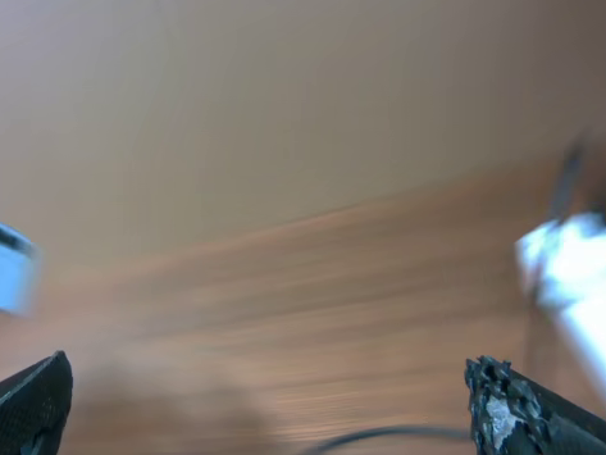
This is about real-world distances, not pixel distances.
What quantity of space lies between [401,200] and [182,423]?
41.0 centimetres

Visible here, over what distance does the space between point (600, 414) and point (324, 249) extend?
1.099ft

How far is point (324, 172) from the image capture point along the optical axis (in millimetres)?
626

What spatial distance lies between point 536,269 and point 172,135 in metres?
0.499

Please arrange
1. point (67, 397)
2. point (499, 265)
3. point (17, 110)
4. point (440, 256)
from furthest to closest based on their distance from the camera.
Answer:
point (17, 110) > point (440, 256) > point (499, 265) > point (67, 397)

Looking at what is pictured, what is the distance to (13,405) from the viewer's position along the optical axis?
0.230ft

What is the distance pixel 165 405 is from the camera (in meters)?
0.379

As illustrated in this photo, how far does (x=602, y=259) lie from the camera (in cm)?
30.6

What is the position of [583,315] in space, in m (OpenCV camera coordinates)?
(0.194, 0.061, 0.302)

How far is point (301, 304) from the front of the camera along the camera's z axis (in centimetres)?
45.6

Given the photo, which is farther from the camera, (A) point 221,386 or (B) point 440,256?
(B) point 440,256

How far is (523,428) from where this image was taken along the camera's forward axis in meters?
0.079

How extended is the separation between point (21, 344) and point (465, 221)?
638 mm

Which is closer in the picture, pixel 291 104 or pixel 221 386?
pixel 221 386

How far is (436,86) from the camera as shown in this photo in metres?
0.558

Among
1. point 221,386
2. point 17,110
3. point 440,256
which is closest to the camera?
point 221,386

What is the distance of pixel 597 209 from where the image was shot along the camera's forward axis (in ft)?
1.459

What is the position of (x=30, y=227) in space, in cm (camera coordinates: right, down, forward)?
(-50.0, 0.0, 72.2)

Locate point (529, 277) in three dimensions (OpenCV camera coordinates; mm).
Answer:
(201, 45, 384)

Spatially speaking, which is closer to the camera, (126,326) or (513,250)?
(513,250)

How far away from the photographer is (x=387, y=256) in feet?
1.600

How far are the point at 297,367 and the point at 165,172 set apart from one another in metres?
0.407

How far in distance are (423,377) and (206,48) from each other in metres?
0.481
